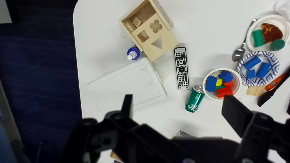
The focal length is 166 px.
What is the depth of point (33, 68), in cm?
179.7
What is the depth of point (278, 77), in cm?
69.8
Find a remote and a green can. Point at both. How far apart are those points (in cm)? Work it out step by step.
Remote: pixel (181, 68), depth ≈ 76.6 cm
Green can: pixel (194, 99), depth ≈ 76.4 cm
Gap in the image plane ≈ 15.8 cm
Depth gap = 76.6 − 76.4 = 0.2 cm
Distance = √(gap in the image plane² + depth gap²) = √(15.8² + 0.2²) = 15.8 cm
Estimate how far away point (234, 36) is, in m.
0.676
